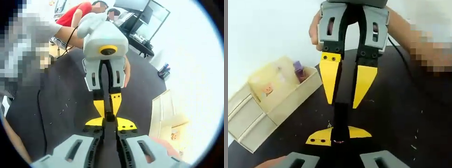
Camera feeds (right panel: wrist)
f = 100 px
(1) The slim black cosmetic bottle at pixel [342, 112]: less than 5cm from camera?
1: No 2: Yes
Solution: 1
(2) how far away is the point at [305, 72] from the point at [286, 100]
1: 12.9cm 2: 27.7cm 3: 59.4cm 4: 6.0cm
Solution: 1
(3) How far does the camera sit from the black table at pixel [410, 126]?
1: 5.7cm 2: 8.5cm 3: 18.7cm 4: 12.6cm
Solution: 4
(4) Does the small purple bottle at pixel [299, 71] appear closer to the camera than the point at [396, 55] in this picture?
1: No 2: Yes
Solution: 2
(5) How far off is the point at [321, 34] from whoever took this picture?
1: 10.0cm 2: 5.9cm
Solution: 1
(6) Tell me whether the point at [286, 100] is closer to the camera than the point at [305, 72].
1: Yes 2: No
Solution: 1
